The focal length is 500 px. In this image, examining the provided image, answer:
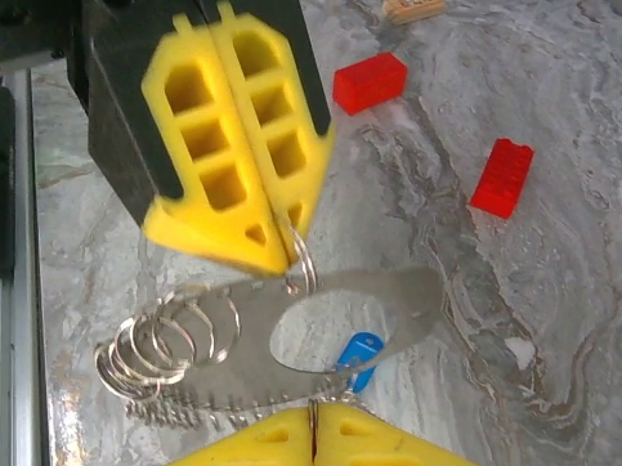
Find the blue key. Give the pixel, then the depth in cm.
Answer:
[357,355], 31.6 cm

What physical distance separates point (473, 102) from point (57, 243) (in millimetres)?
373

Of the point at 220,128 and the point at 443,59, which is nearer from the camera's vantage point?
the point at 220,128

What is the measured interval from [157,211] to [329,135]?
4.8 cm

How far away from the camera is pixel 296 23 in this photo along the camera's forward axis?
0.124 metres

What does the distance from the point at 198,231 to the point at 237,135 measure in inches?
0.95

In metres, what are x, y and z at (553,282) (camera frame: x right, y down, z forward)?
(0.173, 0.035, 0.357)

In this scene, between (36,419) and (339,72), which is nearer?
(36,419)

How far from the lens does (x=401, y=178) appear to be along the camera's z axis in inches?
16.11

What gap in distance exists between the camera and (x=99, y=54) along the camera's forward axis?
100mm

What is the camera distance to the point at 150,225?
0.410 ft

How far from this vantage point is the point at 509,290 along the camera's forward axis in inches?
13.83

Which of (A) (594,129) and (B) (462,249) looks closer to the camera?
(B) (462,249)

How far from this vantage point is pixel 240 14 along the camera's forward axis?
11.6 centimetres

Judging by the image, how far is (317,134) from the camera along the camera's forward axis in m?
0.130

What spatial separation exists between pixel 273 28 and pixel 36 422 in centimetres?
27.8

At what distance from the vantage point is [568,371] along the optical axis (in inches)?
12.52

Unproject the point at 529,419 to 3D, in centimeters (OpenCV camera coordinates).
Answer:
(13.2, 11.2, 30.0)
